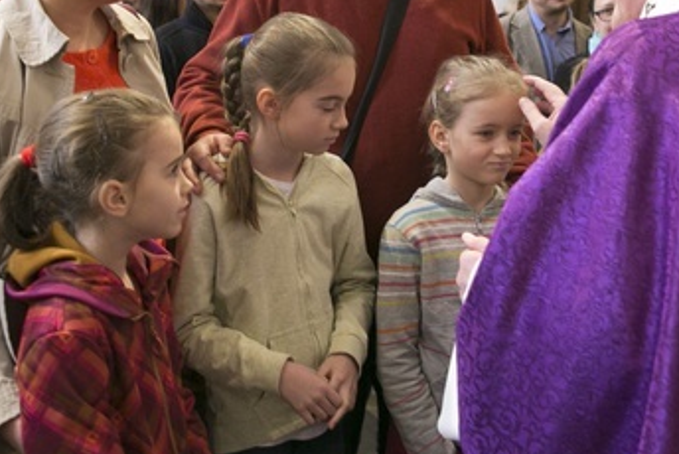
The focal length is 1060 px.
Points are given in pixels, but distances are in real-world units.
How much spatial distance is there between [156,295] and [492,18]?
1.20 m

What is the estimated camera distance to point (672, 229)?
4.21 feet

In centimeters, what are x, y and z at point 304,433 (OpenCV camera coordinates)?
(-7, 41, 219)

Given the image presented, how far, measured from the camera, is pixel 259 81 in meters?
2.14

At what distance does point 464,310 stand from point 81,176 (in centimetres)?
67

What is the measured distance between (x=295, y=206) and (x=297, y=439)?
47 centimetres

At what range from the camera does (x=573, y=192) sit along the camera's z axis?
1376 mm

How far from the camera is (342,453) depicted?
89.2 inches

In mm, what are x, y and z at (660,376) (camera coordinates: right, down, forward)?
(378, 174, 1273)

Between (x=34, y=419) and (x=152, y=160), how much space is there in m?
0.44

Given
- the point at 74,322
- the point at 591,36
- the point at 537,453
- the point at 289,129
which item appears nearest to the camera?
the point at 537,453

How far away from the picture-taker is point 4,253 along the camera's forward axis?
1.81 metres

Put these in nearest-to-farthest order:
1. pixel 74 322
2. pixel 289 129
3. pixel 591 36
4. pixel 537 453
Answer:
pixel 537 453 < pixel 74 322 < pixel 289 129 < pixel 591 36

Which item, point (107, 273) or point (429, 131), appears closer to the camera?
point (107, 273)

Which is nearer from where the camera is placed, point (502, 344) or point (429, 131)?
point (502, 344)

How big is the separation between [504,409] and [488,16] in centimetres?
142

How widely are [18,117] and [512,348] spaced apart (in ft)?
3.22

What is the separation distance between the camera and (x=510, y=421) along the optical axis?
56.1 inches

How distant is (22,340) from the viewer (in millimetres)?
1705

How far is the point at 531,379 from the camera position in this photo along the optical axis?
1396 millimetres

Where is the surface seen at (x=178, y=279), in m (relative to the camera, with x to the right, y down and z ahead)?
(-0.32, 0.10, 2.15)

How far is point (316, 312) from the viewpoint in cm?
223

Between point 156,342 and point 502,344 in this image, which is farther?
point 156,342
